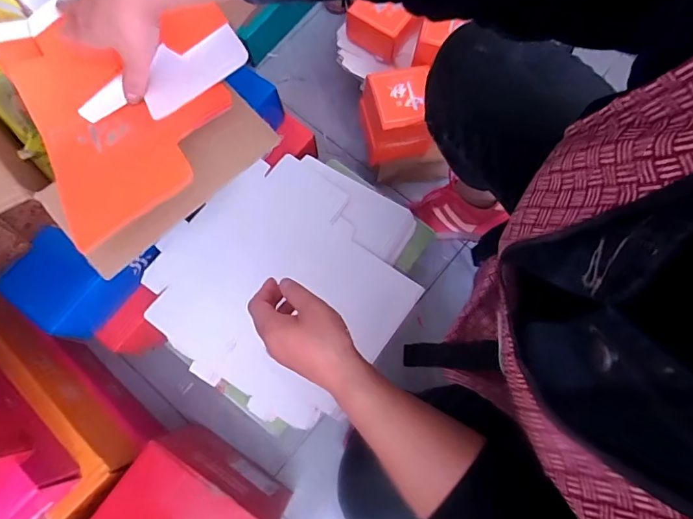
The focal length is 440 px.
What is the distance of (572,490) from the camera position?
0.231 metres

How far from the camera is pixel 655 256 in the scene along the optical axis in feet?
0.668

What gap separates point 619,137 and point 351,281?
456 mm

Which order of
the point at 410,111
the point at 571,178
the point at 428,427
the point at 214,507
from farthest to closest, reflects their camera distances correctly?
the point at 410,111
the point at 214,507
the point at 428,427
the point at 571,178

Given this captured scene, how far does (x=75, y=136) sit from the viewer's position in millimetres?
423

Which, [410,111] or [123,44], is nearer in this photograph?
[123,44]

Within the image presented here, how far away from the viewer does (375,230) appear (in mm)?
667

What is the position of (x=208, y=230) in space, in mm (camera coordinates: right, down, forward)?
(-201, -42, 644)

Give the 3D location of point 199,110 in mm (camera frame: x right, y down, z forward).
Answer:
(-131, -133, 395)

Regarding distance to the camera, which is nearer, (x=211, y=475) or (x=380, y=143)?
(x=211, y=475)

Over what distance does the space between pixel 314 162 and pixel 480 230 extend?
313 millimetres

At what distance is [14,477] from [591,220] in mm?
639

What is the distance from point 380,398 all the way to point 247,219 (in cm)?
39.1

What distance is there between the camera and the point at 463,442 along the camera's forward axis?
0.348 meters

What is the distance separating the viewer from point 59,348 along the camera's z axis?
709mm

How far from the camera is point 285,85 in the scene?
997 millimetres

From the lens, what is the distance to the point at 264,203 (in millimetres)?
668

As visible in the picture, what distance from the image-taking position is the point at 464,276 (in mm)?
871

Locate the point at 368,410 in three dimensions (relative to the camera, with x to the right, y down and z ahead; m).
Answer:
(0.017, 0.119, 0.347)

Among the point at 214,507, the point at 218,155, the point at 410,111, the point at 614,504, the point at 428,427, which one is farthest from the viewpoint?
the point at 410,111

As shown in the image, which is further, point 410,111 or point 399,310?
point 410,111

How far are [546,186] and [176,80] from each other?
33.6 cm

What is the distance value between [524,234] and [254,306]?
0.800 ft
